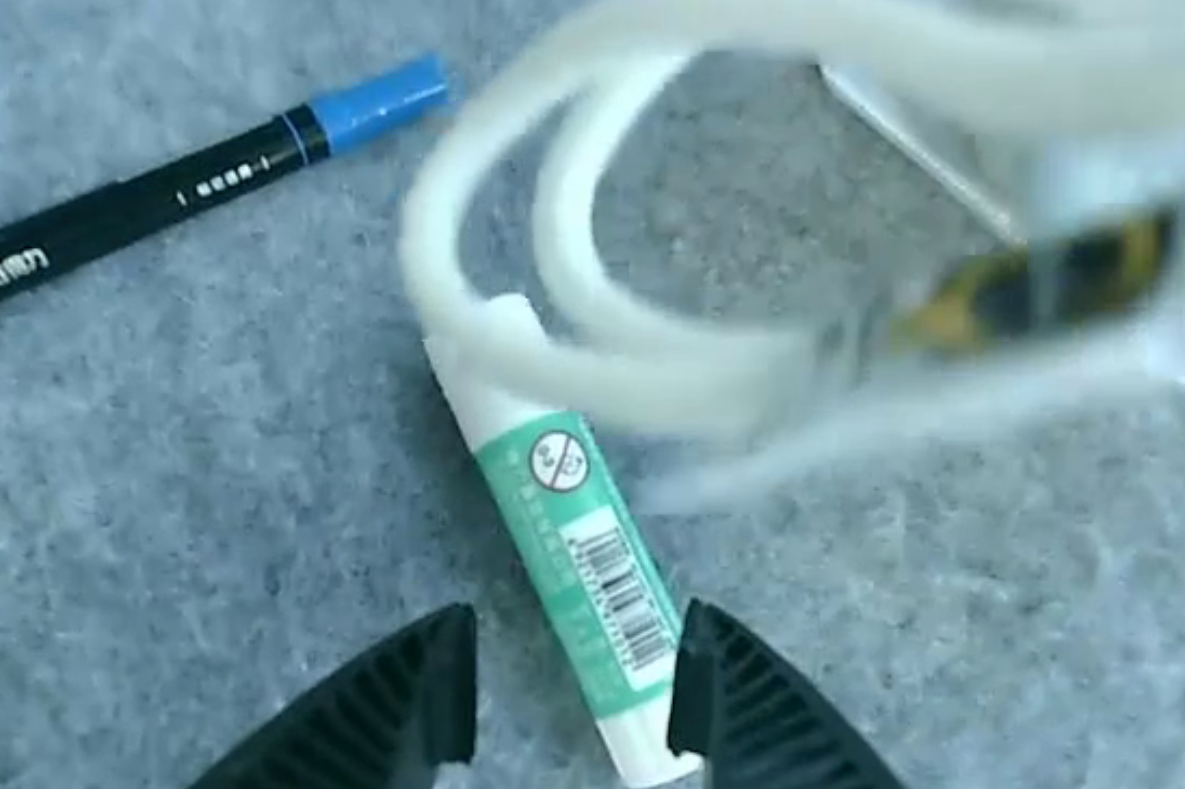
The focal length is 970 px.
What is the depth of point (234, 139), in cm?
16.6
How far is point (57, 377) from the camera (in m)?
0.158
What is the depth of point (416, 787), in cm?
10.5
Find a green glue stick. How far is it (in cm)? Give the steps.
Location: (608, 608)
Edges: (527, 571), (631, 523)
Span in the image = √((631 - 527)² + (571 - 523)²) = 115 px
Physical span ≈ 1.8 cm
Distance = focal length × physical span / span in the image = 970 × 1.8 / 115 = 15.2 cm
